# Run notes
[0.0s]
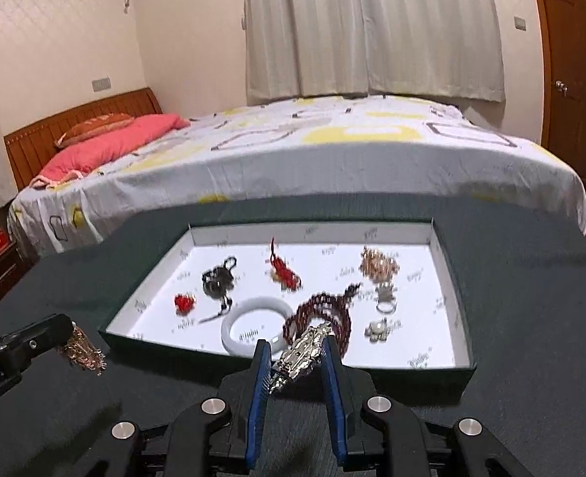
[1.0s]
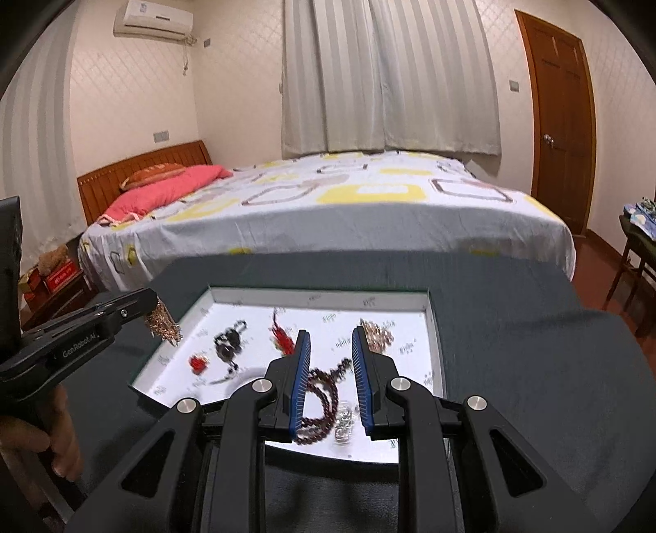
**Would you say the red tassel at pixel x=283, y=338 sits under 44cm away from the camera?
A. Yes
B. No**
A. Yes

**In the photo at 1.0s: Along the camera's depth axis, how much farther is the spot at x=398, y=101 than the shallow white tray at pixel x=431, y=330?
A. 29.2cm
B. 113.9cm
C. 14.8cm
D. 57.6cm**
B. 113.9cm

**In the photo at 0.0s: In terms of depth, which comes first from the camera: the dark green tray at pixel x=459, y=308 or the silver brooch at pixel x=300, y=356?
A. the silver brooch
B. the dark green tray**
A. the silver brooch

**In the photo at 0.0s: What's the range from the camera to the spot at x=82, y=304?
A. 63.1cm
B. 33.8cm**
B. 33.8cm

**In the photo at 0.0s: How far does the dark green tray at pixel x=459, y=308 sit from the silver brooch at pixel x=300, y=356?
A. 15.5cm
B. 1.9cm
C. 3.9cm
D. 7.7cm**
A. 15.5cm

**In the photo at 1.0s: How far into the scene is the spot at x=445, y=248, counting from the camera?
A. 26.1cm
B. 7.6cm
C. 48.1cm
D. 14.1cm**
C. 48.1cm

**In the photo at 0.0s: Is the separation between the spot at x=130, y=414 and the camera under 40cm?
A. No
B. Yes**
B. Yes

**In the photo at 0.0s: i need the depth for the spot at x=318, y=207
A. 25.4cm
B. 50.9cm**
B. 50.9cm

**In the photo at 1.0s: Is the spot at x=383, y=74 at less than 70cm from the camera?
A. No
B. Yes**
A. No

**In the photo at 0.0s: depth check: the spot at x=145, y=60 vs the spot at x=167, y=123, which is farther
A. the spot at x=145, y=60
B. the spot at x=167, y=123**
A. the spot at x=145, y=60

